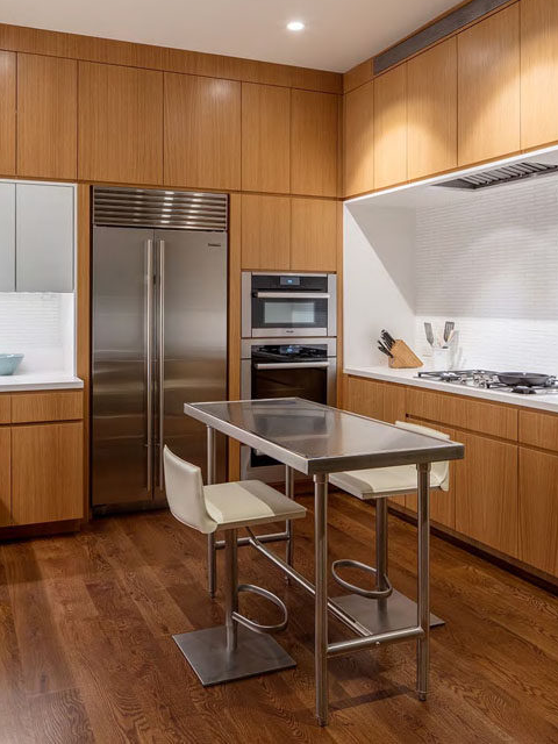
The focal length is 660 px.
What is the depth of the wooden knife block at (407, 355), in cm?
459.0
